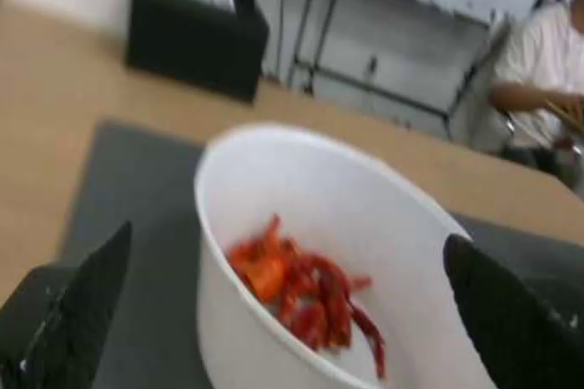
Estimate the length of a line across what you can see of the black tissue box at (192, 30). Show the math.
True size ≈ 19.5 cm
Edge pixels: (130, 12), (263, 52)
Apparent size = √((263 - 130)² + (52 - 12)²) = 139 px
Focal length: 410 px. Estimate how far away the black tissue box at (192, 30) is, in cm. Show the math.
Distance from the camera = focal length · true size / apparent size = 410 · 19.5 / 139 = 57.5 cm
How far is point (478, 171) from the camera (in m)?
0.815
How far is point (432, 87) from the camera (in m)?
3.264
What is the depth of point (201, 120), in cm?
57.1
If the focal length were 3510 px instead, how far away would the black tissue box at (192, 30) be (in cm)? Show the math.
Distance from the camera = focal length · true size / apparent size = 3510 · 19.5 / 139 = 492.4 cm
